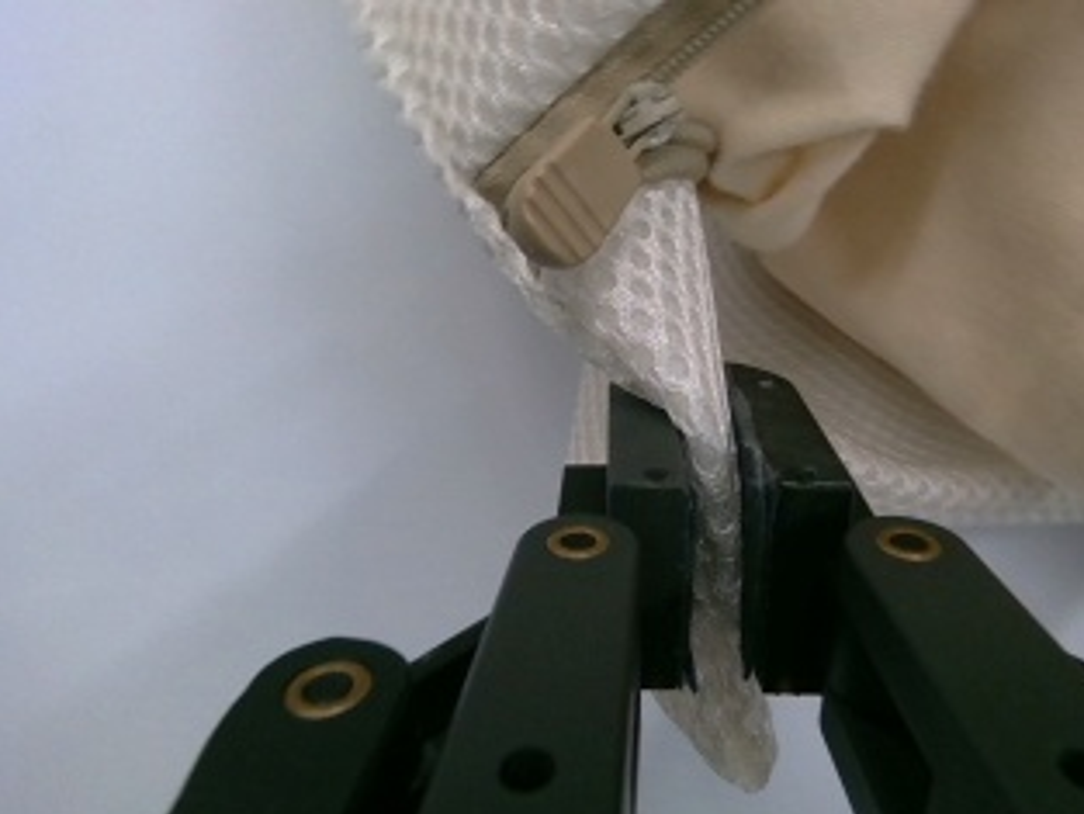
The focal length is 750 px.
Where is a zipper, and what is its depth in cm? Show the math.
Pixel: (611, 140)
Opposite edges: (592, 71), (691, 177)
Span in the image = sqrt((691 - 592)^2 + (177 - 71)^2) = 145 px
True span ≈ 1.7 cm
Depth = focal length * true span / span in the image = 750 * 1.7 / 145 = 8.8 cm
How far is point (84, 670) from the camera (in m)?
0.126
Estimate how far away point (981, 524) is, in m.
0.141
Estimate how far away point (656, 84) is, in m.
0.088
